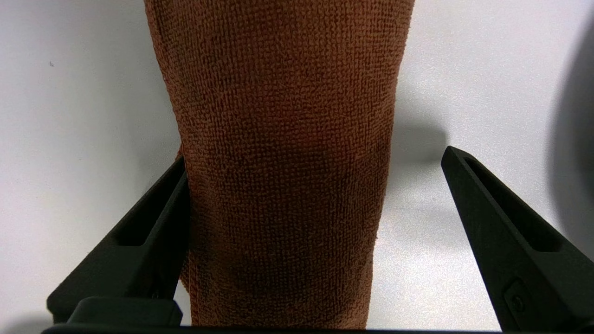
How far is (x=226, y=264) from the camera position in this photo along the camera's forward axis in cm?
9.9

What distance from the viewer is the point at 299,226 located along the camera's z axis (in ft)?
0.308

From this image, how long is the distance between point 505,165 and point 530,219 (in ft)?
0.239

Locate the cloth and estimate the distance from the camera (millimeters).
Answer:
(283, 153), 87 millimeters

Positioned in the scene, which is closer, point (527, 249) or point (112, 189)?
point (527, 249)

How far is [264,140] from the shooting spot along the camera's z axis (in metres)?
0.085

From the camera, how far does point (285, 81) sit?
0.267ft

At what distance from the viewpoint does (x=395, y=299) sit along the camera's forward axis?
0.555 ft

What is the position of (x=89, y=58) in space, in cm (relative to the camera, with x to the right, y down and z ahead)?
(-9.4, -5.0, 13.4)

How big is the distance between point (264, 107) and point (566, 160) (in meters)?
0.157

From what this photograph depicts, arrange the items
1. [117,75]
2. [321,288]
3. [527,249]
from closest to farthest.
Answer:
[527,249], [321,288], [117,75]

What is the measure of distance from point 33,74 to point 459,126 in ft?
0.645

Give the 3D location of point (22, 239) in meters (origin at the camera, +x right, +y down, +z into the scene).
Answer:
(-0.141, 0.035, 0.153)

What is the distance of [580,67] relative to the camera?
13.7cm

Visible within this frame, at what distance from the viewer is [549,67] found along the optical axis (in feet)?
0.450

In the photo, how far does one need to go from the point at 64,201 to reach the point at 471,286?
220 mm

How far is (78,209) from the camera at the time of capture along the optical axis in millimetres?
150

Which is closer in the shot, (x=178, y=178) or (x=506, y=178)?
(x=178, y=178)
